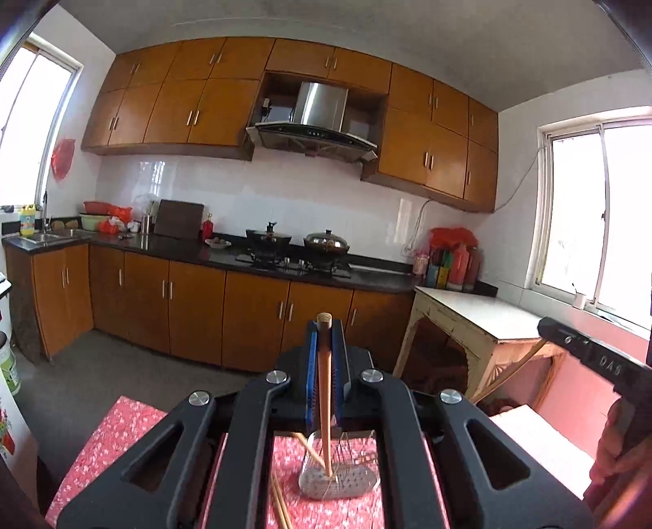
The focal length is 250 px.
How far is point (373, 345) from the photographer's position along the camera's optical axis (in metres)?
1.589

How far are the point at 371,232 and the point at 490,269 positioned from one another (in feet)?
3.506

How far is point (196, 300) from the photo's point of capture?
137.4 cm

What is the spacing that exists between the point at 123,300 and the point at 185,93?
1.530 m

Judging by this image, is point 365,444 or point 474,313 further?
point 474,313

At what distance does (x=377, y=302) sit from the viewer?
1529mm

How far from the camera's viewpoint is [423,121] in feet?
5.095

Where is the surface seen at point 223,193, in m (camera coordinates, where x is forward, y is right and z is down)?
(1.822, -0.810, -0.563)

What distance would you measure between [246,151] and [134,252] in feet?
3.404

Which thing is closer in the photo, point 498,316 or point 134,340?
point 498,316

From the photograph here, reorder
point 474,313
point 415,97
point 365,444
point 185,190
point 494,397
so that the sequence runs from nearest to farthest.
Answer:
point 365,444
point 474,313
point 494,397
point 415,97
point 185,190

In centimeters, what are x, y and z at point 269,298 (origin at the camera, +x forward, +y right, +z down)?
(143.5, -32.8, 19.8)

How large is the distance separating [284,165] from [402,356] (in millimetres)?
1650

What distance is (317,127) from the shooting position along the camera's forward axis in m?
1.391

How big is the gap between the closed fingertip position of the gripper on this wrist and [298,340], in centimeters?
145.7

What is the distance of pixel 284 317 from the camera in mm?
1469

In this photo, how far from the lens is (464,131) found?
5.276ft

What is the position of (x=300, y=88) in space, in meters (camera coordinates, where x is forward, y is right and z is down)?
(1.474, -0.176, -1.260)

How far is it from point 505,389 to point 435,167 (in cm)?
170.6

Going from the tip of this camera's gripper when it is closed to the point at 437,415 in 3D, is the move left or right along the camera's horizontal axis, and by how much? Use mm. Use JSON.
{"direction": "right", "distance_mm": 35}

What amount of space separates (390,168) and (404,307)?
37.00 inches

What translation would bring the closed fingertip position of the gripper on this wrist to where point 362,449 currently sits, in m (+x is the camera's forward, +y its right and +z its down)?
(0.306, 0.081, 0.368)

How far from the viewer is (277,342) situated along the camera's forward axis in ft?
4.912

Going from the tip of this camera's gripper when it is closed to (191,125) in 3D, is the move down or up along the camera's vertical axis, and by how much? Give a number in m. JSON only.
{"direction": "up", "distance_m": 0.986}

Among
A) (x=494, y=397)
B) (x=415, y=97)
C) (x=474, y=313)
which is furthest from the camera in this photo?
(x=415, y=97)

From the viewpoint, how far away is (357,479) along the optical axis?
13.42 inches

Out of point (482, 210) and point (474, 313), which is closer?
point (474, 313)
